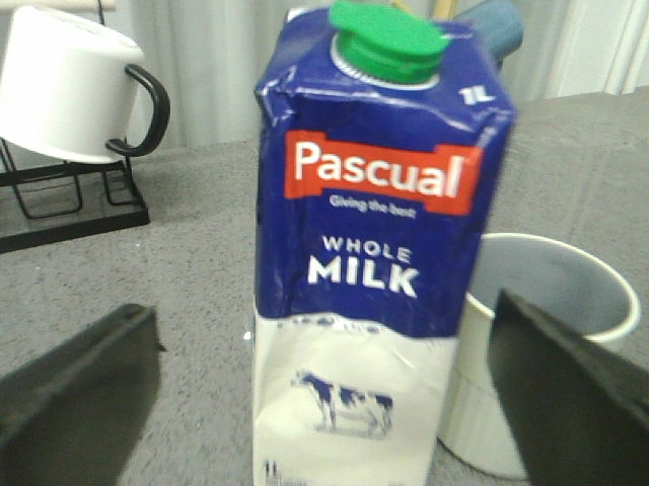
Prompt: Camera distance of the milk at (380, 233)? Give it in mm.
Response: 147 millimeters

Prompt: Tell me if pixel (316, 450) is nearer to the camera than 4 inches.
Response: no

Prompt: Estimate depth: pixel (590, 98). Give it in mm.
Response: 850 millimeters

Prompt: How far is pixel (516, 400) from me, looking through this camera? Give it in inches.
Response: 3.7 inches

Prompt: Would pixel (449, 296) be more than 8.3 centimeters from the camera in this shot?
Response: yes

